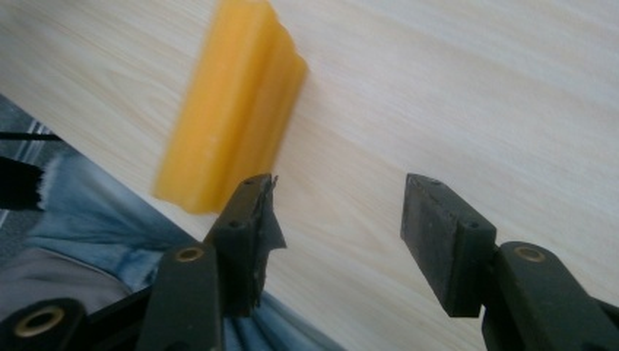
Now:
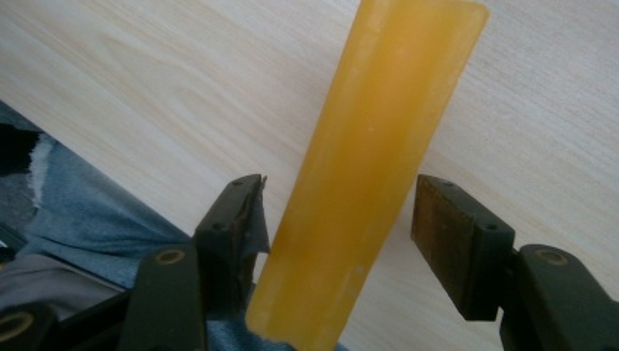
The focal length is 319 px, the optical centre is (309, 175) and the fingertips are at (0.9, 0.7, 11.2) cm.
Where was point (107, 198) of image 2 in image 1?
[97, 195]
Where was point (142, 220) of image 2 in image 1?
[122, 213]
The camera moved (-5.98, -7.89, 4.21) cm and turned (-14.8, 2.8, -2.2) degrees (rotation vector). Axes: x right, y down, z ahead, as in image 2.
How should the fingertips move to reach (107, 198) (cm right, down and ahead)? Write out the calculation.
In image 1: (97, 195)
Lens distortion: small
With the camera's turn undone = (97, 195) rotated by (14.8, -2.8, 2.2) degrees = (70, 102)
Disparity in y = 102 - 198 = -96 px
Pixels from centre = 102 - 175 = -73 px
Depth = (focal length × move down - pixels from centre × move ahead) / disparity = (319 × (-7.89) - (-73) × 4.21) / (-96) = (-2516.91 - (-307.33)) / (-96) = -2209.58 / (-96) = 23.0 cm
Right of the camera = (x - centre x) × depth / focal length = (107 - 309) × 23.0 / 319 = -14.6 cm
Down from the camera = (y - centre y) × depth / focal length = (198 - 175) × 23.0 / 319 = 1.7 cm
From the fingertips = (right, down, depth) - fingertips = (-14.6, 1.7, 23.0) - (0.9, 0.7, 11.2) = (-15.5, 1.0, 11.8) cm
Between the fingers? no
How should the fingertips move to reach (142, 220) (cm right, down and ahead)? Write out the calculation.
In image 1: (122, 213)
Lens distortion: small
With the camera's turn undone = (122, 213) rotated by (14.8, -2.8, 2.2) degrees = (99, 122)
Disparity in y = 122 - 220 = -98 px
Pixels from centre = 122 - 175 = -53 px
Depth = (focal length × move down - pixels from centre × move ahead) / disparity = (319 × (-7.89) - (-53) × 4.21) / (-98) = (-2516.91 - (-223.13)) / (-98) = -2293.78 / (-98) = 23.4 cm
Right of the camera = (x - centre x) × depth / focal length = (142 - 309) × 23.4 / 319 = -12.3 cm
Down from the camera = (y - centre y) × depth / focal length = (220 - 175) × 23.4 / 319 = 3.3 cm
From the fingertips = (right, down, depth) - fingertips = (-12.3, 3.3, 23.4) - (0.9, 0.7, 11.2) = (-13.2, 2.6, 12.2) cm
Between the fingers? no
